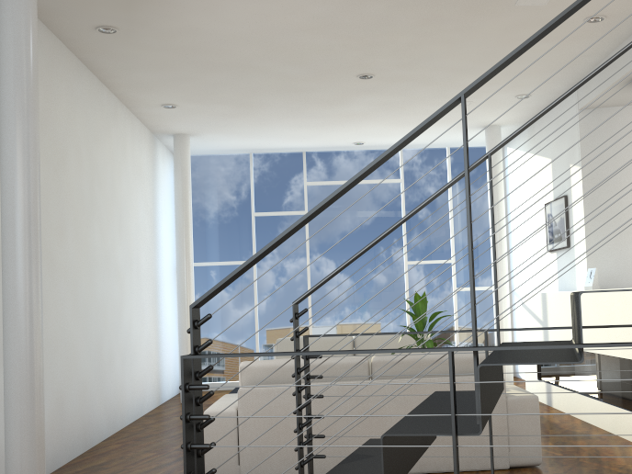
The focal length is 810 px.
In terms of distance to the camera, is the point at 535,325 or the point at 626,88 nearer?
the point at 626,88

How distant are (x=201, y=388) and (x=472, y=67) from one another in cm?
404

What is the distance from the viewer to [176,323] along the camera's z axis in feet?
26.9

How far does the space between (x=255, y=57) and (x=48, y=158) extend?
1.47 meters

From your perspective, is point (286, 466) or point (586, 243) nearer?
point (286, 466)

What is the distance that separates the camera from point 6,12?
10.9 feet

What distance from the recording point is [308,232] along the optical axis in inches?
331

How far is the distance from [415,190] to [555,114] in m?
2.15

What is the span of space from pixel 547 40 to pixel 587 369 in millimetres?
2097

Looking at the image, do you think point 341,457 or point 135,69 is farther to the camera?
point 135,69

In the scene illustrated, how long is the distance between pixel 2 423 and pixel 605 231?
4247 mm

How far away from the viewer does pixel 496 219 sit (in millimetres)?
7370

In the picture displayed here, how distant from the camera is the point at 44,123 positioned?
14.7 ft

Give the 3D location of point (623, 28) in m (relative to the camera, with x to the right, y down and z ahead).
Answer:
(1.84, -1.25, 4.81)

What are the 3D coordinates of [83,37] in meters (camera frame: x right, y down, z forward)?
(-1.33, -1.14, 4.78)

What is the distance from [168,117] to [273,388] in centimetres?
353

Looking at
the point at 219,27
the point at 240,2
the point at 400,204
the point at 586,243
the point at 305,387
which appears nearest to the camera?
the point at 305,387

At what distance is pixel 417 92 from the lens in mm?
6191

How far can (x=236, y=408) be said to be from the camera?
12.8ft

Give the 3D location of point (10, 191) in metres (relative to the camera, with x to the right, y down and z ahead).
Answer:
(-1.19, -0.18, 3.28)

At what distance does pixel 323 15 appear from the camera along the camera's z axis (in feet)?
14.8

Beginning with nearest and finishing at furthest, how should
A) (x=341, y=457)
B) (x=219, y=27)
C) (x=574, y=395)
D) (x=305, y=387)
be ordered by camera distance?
(x=305, y=387)
(x=341, y=457)
(x=219, y=27)
(x=574, y=395)

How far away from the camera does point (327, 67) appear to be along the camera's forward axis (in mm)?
5486
